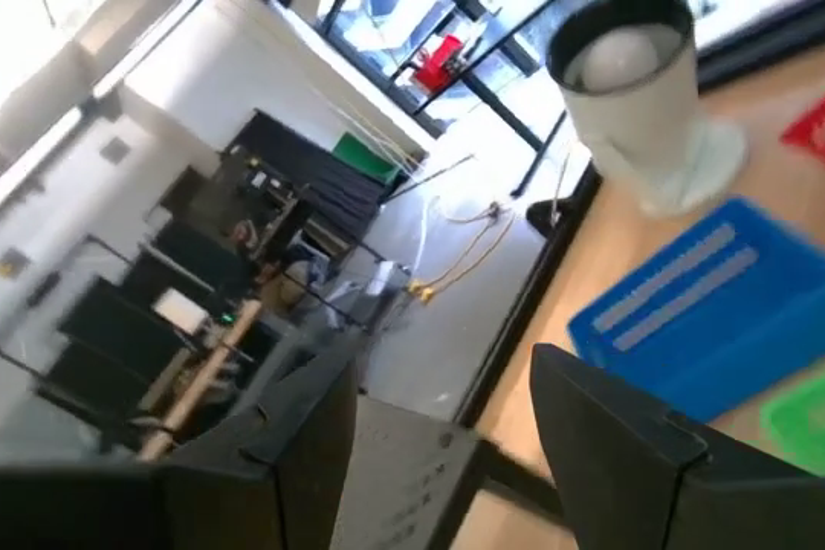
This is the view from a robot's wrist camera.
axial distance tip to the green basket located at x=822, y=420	4 in
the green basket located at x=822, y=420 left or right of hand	Right
